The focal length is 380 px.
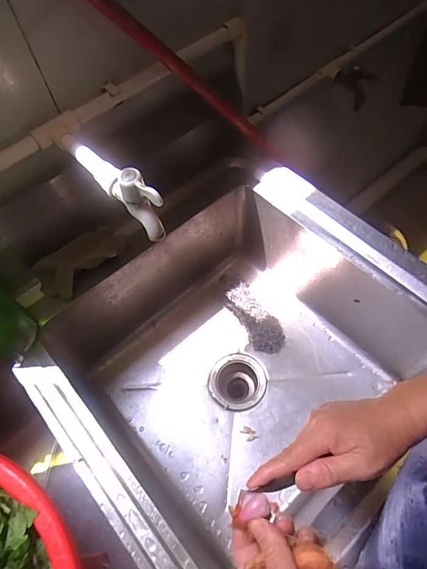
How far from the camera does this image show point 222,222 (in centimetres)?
81.1

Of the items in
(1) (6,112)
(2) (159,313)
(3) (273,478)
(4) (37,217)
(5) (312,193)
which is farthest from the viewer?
(2) (159,313)

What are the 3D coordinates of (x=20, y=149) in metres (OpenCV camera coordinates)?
(-0.257, -0.180, 0.510)

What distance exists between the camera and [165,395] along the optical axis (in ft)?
2.613

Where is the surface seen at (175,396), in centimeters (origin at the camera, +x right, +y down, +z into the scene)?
(-7.9, 23.3, 79.5)

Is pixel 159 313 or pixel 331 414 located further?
pixel 159 313

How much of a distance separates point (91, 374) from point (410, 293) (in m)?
0.614

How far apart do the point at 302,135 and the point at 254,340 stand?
1.039m

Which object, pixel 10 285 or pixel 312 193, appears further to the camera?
pixel 312 193

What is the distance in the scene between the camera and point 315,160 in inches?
67.05

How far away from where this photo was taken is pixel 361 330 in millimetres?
772

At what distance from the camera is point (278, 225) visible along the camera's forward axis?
759 millimetres

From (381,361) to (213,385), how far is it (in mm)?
346

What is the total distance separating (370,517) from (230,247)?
1.954 ft

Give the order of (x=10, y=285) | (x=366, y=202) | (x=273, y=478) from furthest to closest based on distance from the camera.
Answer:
(x=366, y=202)
(x=10, y=285)
(x=273, y=478)

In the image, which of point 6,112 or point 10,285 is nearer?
point 6,112

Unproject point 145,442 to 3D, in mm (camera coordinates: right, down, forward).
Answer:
(-130, 303, 735)

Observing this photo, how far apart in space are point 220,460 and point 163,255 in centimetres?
39.9

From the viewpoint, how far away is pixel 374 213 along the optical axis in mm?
1936

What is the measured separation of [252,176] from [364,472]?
0.591 meters

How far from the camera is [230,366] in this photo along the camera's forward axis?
82.4 centimetres

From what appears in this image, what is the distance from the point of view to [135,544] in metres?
0.450

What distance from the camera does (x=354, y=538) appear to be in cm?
44.2
